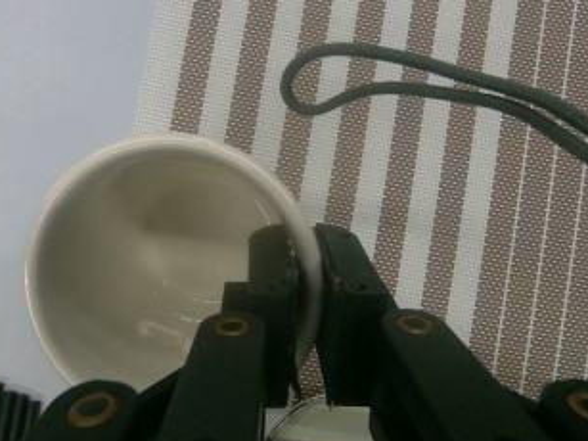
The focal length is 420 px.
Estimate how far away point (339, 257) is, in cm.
8.9
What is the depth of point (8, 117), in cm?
16.5
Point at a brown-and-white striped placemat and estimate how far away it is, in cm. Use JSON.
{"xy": [512, 244], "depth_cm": 17.2}
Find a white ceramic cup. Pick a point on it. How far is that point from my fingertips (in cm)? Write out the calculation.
Where the fingertips would meet: pixel (295, 255), depth: about 11.2 cm
White ceramic cup: pixel (156, 209), depth: about 14.5 cm
Ahead = object depth - fingertip depth = 14.5 - 11.2 = 3.3 cm
Right of the fingertips: about -4.6 cm
Down from the fingertips: about -1.4 cm
Total distance = sqrt(ahead^2 + right^2 + down^2) = sqrt(3.3^2 + (-4.6)^2 + (-1.4)^2) = 5.8 cm
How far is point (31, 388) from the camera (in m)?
0.161
